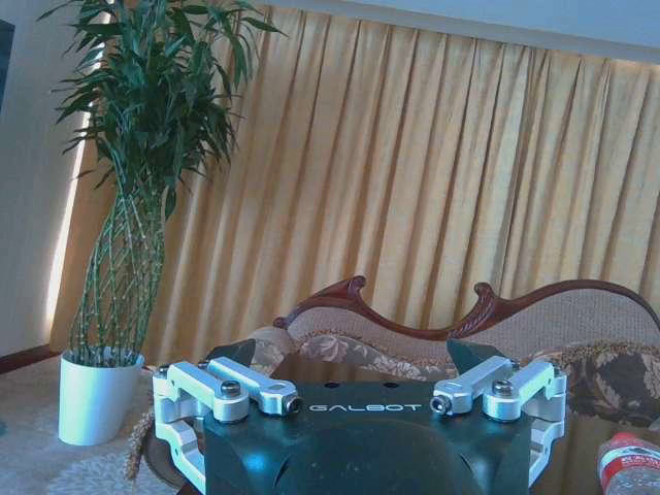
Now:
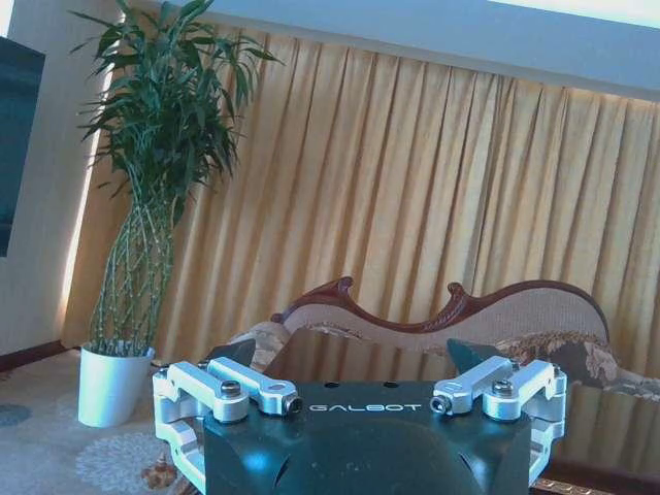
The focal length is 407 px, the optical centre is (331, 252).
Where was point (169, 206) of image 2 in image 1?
[159, 197]
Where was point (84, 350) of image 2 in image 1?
[63, 359]
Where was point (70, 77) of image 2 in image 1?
[53, 56]
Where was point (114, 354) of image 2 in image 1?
[97, 363]
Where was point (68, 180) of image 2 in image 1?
[55, 171]
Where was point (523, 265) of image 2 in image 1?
[559, 262]
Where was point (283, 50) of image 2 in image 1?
[288, 23]
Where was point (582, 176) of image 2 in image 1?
[627, 161]
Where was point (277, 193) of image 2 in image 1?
[282, 183]
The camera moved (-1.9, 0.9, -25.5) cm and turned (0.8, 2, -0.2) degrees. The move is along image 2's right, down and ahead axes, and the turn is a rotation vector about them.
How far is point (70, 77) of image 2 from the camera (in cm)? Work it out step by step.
Same point in image 1: (53, 56)
Lens distortion: small
Without the rotation = (53, 56) rotated by (-0.8, -2, 0.2) degrees = (34, 57)
Parallax in x = 34 - 70 = -36 px
Pixels from centre = 34 - 331 = -297 px
Depth = (focal length × move right - pixels from centre × move ahead) / parallax = (407 × (-1.9) - (-297) × (-25.5)) / (-36) = (-773.3 - 7573.5) / (-36) = -8346.8 / (-36) = 231.9 cm
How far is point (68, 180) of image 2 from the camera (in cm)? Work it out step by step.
Same point in image 1: (55, 171)
Lens distortion: small
Without the rotation = (55, 171) rotated by (-0.8, -2, 0.2) degrees = (35, 174)
Parallax in x = 35 - 68 = -33 px
Pixels from centre = 35 - 331 = -296 px
Depth = (focal length × move right - pixels from centre × move ahead) / parallax = (407 × (-1.9) - (-296) × (-25.5)) / (-33) = (-773.3 - 7548) / (-33) = -8321.3 / (-33) = 252.2 cm
